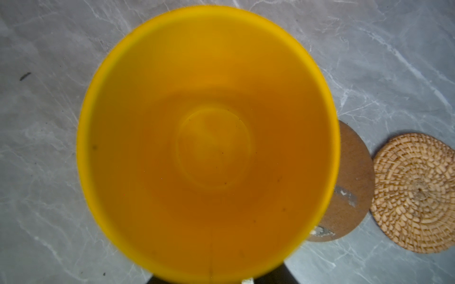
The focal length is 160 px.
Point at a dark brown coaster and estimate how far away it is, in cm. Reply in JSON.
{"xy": [349, 204], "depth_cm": 14.6}
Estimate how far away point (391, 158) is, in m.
0.157
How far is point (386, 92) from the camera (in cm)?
16.9
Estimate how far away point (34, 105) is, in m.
0.158
